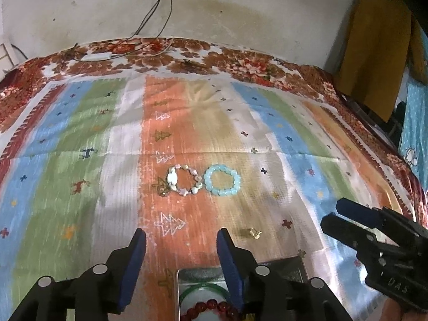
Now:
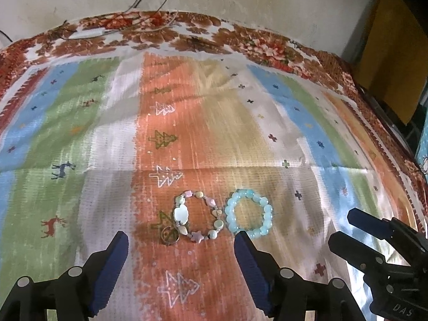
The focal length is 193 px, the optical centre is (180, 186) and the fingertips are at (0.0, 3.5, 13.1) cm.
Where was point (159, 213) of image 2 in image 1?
[157, 178]
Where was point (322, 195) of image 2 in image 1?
[286, 172]
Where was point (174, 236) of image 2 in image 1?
[167, 191]
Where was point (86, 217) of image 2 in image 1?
[106, 179]
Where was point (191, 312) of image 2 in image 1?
[178, 241]
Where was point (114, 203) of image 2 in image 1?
[126, 171]
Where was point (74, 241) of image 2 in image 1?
[96, 194]
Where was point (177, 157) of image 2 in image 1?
[170, 146]
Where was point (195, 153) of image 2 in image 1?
[183, 143]
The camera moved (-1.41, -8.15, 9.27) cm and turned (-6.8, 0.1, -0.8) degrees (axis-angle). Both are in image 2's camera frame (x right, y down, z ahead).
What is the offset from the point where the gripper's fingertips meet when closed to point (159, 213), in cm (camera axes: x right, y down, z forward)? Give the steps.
Same point in image 1: (157, 178)
Lens distortion: small
Corrected for the turn = (157, 178) rotated by (6.8, -0.1, 0.8) degrees = (157, 154)
Disparity in y = 154 − 213 = -59 px
Pixels from centre = 154 − 186 = -32 px
Depth = (focal length × move down − pixels from centre × move ahead) ÷ disparity = (193 × (-8.15) − (-32) × 9.27) ÷ (-59) = (-1572.95 − (-296.64)) ÷ (-59) = -1276.31 ÷ (-59) = 21.6 cm
Right of the camera = (x − centre x) × depth ÷ focal length = (159 − 180) × 21.6 ÷ 193 = -2.4 cm
Down from the camera = (y − centre y) × depth ÷ focal length = (213 − 186) × 21.6 ÷ 193 = 3.0 cm
From the fingertips = (right, down, depth) − fingertips = (-2.4, 3.0, 21.6) − (0.0, 3.5, 13.1) = (-2.4, -0.5, 8.5) cm
Is that point where the fingertips would close? no
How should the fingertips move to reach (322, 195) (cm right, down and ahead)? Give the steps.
Same point in image 1: (286, 172)
Lens distortion: too large to triangulate
Estimated depth ≈ 25.2 cm
Right of the camera ≈ 23.0 cm
Down from the camera ≈ 1.5 cm
From the fingertips = (right, down, depth) − fingertips = (23.0, 1.5, 25.2) − (0.0, 3.5, 13.1) = (23.0, -2.0, 12.1) cm
Is that point where the fingertips would close? no
